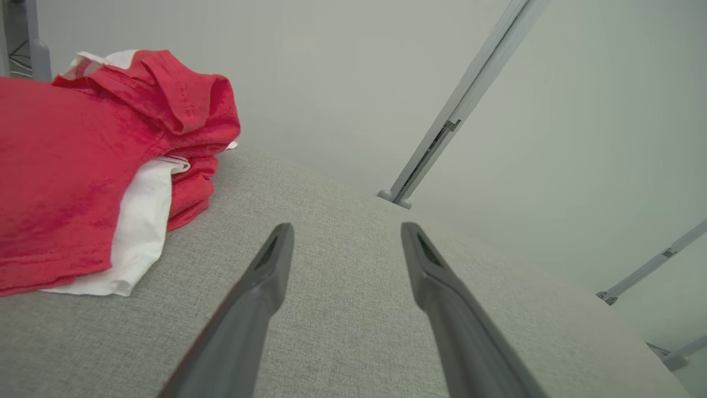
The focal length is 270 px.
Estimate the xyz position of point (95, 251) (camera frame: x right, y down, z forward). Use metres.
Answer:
(-0.153, 0.035, 0.159)

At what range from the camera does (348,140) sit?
0.718 meters

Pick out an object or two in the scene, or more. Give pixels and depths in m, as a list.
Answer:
- garment [72,165]: 0.163 m

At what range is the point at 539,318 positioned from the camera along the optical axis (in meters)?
0.364

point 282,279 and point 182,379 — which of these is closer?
point 182,379

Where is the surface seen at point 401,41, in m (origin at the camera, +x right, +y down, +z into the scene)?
(0.112, -0.332, 0.592)

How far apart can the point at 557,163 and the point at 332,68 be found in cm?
65.4

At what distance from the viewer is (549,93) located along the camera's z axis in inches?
25.19

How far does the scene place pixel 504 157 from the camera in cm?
73.3

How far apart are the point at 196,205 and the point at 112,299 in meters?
0.093

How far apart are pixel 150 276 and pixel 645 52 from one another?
0.969m

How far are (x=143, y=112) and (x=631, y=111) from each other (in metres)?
0.985

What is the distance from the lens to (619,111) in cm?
65.1

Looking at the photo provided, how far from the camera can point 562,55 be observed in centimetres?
59.3

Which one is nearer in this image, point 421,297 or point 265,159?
point 421,297

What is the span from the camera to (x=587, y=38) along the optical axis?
0.567 m

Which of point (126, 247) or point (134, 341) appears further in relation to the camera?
point (126, 247)

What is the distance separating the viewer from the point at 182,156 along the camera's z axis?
8.99 inches
